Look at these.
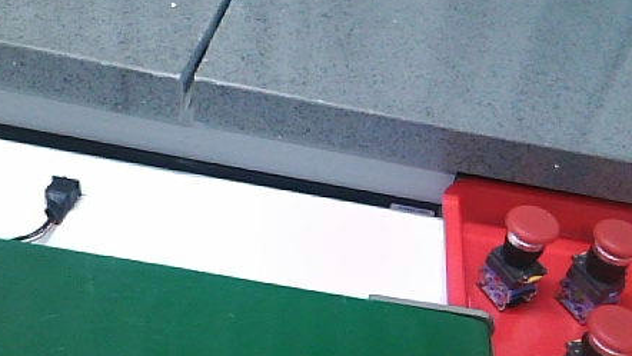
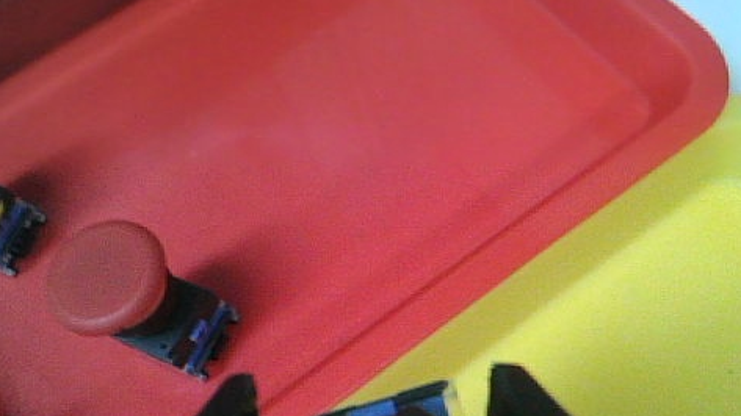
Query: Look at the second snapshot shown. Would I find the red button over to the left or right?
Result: left
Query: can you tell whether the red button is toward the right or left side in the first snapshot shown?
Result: right
